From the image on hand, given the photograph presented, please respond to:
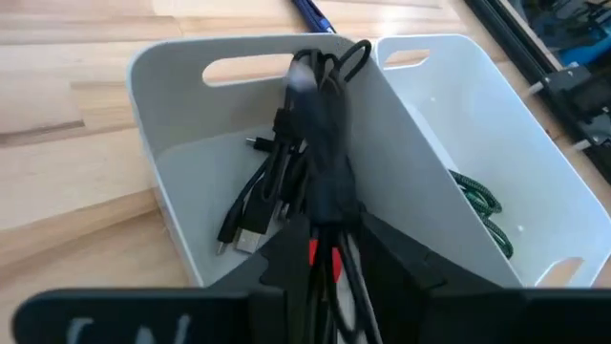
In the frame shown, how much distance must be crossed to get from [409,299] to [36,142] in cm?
20.3

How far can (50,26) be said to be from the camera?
200 millimetres

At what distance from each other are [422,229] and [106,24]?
10.18 inches

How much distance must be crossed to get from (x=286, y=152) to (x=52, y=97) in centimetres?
14.2

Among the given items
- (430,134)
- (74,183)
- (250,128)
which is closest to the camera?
(74,183)

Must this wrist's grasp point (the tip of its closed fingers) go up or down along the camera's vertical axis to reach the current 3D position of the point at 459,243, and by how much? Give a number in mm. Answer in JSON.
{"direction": "down", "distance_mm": 20}

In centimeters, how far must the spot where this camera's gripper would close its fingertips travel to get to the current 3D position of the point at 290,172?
8.5

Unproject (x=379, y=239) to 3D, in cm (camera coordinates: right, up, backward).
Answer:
(1.9, -1.8, -8.4)

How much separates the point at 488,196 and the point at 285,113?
0.661 feet

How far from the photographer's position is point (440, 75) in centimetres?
29.1

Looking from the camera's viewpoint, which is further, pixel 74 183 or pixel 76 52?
pixel 76 52

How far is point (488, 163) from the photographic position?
28.1 cm

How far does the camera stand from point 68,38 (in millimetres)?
202

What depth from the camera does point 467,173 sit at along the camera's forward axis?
0.975 ft

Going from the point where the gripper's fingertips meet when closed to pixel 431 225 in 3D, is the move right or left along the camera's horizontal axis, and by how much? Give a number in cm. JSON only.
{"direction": "right", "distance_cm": 6.4}

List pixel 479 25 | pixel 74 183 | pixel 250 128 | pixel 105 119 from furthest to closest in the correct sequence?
1. pixel 479 25
2. pixel 250 128
3. pixel 105 119
4. pixel 74 183

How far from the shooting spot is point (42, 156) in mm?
166

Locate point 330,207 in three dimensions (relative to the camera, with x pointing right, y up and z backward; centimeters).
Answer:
(0.7, -1.1, -10.2)

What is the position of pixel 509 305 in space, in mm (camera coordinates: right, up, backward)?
(25, -16, -39)

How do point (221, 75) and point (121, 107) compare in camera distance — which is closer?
point (121, 107)

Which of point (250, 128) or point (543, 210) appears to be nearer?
point (250, 128)

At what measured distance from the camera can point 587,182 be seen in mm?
436

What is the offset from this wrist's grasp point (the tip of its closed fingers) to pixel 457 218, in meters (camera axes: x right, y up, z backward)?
(0.074, -0.005, -0.062)

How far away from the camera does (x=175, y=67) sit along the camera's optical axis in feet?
0.47

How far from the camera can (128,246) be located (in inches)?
6.51

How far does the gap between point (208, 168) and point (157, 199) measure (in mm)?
36

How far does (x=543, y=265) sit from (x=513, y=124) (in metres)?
0.11
